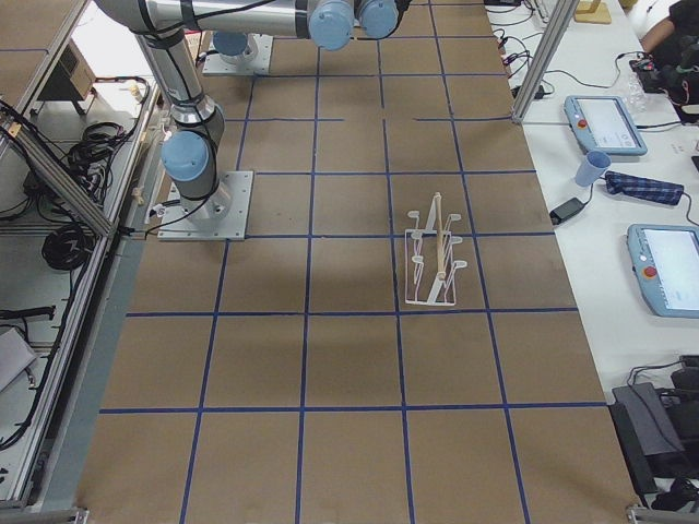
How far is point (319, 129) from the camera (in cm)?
139.8
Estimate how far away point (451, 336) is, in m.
1.03
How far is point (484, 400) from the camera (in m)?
0.95
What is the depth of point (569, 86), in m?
1.62
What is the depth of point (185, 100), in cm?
101.4
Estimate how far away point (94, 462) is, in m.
0.89
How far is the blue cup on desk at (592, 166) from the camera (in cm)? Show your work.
Endpoints: (579, 182), (604, 150)
Real size ≈ 12.7 cm
Size in pixels = √((604 - 579)² + (182 - 150)²) = 41 px
Focal length ≈ 400 px
Distance = focal length × real size / size in pixels = 400 × 12.7 / 41 = 123.9 cm
